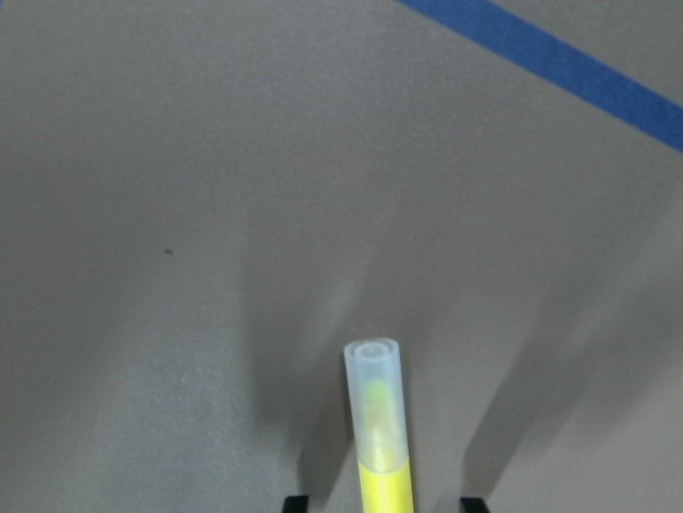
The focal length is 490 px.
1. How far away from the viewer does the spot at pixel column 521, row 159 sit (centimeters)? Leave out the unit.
13.6
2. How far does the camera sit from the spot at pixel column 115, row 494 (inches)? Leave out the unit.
6.2
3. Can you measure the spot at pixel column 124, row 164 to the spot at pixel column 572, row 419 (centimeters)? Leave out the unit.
15.5
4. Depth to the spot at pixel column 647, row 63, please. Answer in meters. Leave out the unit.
0.131
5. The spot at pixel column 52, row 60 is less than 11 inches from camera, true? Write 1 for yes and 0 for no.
1
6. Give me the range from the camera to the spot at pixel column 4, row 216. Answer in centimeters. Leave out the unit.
13.7
